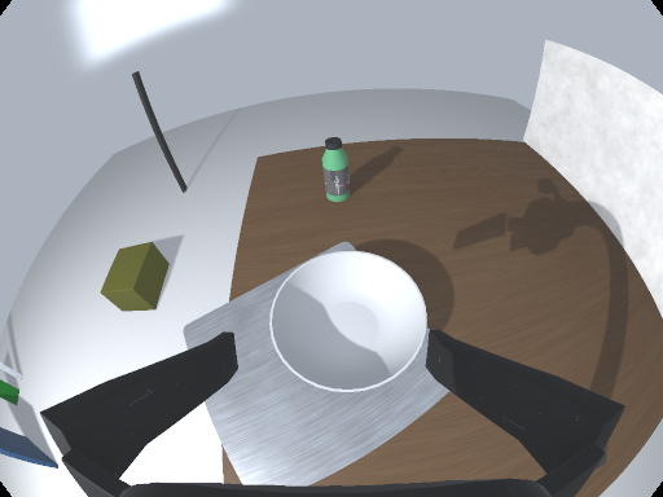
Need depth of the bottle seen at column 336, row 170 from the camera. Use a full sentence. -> The bottle seen at column 336, row 170 has a depth from the camera of 45.1 cm.
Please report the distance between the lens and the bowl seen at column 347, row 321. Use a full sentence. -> Relative to the camera, the bowl seen at column 347, row 321 sits at a depth of 33.4 cm.
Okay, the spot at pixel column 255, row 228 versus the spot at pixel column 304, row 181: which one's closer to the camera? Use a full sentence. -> For the spot at pixel column 255, row 228 versus the spot at pixel column 304, row 181, closer to the camera is the spot at pixel column 255, row 228.
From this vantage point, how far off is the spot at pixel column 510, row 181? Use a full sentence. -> The depth at the spot at pixel column 510, row 181 is 52.4 cm.
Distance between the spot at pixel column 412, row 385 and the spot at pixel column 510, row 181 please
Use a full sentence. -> In the real scene, the spot at pixel column 412, row 385 and the spot at pixel column 510, row 181 are separated by 56.2 cm, point to point.
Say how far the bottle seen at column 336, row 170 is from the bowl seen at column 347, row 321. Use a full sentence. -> The segment joining the bottle seen at column 336, row 170 and the bowl seen at column 347, row 321 has a length of 27.2 cm.
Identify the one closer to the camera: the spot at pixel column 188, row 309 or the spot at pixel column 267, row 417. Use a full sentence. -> In this photo, of the spot at pixel column 188, row 309 and the spot at pixel column 267, row 417, the one closer to the camera is the spot at pixel column 267, row 417.
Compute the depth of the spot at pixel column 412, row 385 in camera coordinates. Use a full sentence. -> In this image, the depth of the spot at pixel column 412, row 385 is roughly 27.1 cm.
